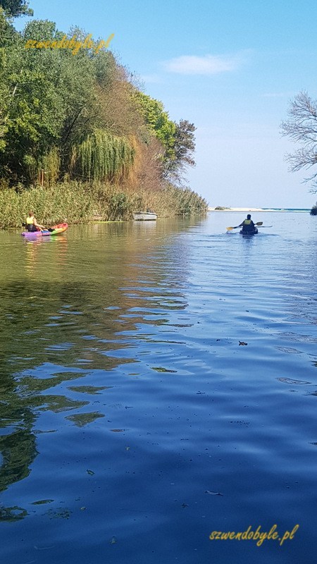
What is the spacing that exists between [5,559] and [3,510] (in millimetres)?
466

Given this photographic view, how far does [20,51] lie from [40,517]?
39581 mm

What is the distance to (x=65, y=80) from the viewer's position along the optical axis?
4103cm

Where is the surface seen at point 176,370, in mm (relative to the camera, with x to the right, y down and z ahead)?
(185, 911, 6148)

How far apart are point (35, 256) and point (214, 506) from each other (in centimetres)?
1592

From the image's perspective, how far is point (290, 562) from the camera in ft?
9.26

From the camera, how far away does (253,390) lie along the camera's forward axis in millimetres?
5516

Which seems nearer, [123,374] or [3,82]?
[123,374]

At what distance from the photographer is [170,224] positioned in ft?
154

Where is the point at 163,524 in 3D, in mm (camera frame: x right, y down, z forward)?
(24, 1266, 3123)

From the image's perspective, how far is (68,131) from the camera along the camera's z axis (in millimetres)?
45188

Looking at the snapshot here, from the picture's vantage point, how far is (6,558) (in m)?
2.79

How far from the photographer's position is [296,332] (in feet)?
26.6

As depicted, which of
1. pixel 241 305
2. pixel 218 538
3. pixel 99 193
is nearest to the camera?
pixel 218 538

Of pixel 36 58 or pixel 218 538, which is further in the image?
pixel 36 58

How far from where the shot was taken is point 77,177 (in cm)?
4553

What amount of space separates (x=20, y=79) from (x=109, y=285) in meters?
26.6

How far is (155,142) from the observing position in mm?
77250

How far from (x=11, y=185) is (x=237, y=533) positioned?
40.6m

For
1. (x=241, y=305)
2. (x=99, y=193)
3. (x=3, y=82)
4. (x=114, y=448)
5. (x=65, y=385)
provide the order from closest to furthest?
(x=114, y=448) < (x=65, y=385) < (x=241, y=305) < (x=3, y=82) < (x=99, y=193)

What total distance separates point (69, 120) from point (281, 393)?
42236mm

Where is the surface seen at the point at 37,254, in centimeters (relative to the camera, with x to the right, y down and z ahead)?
(-396, -91, 1956)

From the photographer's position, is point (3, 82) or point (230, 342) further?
point (3, 82)
